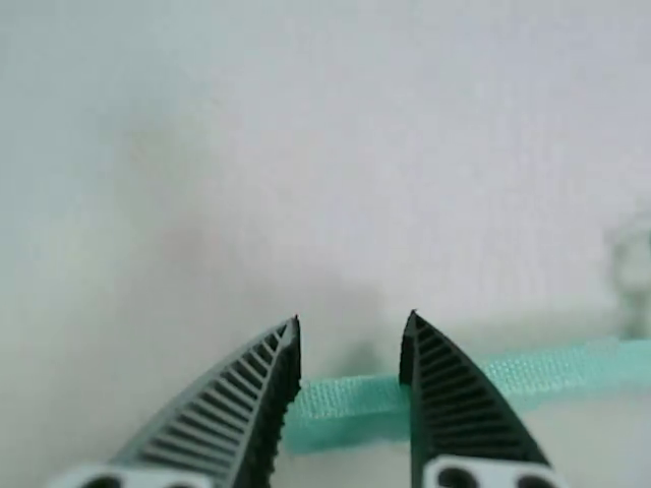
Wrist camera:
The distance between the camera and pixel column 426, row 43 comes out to 17.6 cm.
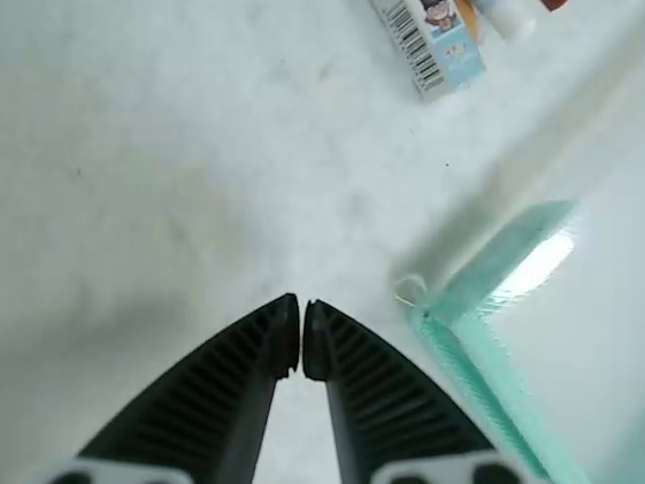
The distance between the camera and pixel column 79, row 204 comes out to 13.9 cm.
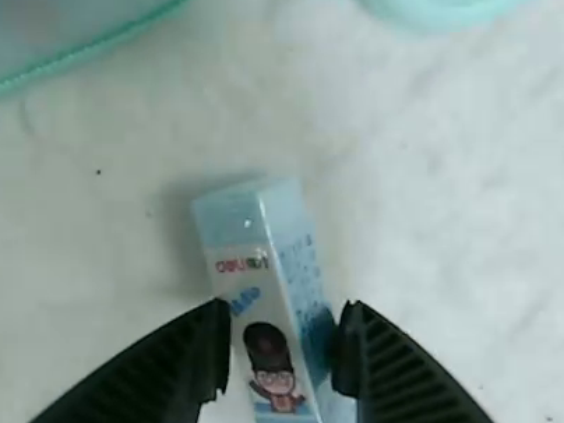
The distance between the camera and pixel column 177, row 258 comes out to 15.9 cm.
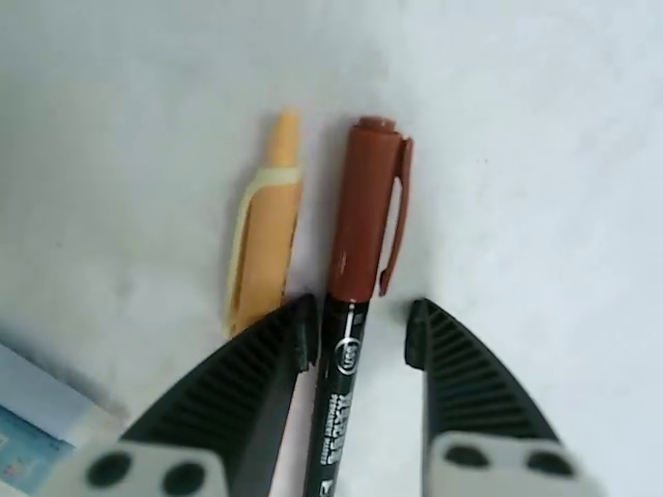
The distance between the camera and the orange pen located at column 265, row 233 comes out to 13.0 cm.
